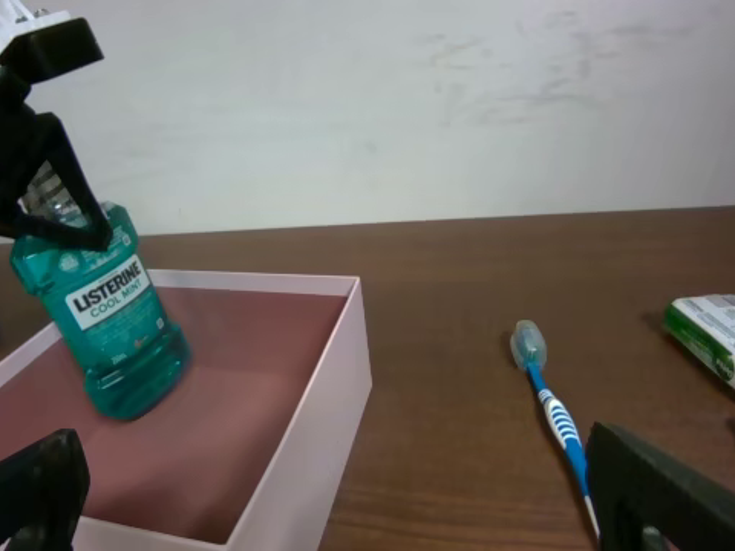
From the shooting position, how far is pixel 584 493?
0.28m

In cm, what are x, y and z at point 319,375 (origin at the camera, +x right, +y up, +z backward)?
(-2.5, -5.1, -25.0)

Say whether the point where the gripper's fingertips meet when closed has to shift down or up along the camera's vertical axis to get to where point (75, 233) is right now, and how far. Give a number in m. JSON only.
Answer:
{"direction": "up", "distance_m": 0.059}

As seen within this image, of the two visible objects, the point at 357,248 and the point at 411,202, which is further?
the point at 411,202

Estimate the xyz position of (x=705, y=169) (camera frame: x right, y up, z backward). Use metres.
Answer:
(0.363, 0.115, -0.567)

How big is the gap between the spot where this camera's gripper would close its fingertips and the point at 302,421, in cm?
14.1

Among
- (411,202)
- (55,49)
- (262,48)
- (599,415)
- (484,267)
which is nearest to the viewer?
(55,49)

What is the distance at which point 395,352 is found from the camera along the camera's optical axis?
40.4 centimetres

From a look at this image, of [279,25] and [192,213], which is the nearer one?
[279,25]

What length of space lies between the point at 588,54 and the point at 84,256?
504 mm

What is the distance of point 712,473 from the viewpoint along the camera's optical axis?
11.31 inches

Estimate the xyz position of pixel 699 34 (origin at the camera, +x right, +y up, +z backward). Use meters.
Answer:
(0.316, 0.231, -0.501)

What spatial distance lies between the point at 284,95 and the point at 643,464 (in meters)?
0.56

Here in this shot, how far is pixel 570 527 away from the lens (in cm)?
26.4

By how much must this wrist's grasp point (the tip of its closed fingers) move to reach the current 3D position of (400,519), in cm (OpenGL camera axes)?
(2.6, -9.9, -17.9)

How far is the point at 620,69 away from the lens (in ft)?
1.72

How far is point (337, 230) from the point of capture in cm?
63.2

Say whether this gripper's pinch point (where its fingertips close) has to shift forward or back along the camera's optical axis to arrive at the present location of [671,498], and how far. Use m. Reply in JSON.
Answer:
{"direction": "back", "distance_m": 0.020}

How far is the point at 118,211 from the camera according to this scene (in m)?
0.31

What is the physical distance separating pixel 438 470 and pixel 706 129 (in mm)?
477

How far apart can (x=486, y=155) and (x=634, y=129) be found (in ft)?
0.50

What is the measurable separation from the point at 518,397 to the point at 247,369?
20.4cm

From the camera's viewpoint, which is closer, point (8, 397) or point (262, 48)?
point (8, 397)

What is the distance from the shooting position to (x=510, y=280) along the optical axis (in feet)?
1.59

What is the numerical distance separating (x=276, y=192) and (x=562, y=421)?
0.44 meters

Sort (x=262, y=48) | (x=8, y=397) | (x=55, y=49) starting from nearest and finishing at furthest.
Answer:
(x=55, y=49) < (x=8, y=397) < (x=262, y=48)

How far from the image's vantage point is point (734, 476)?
11.21 inches
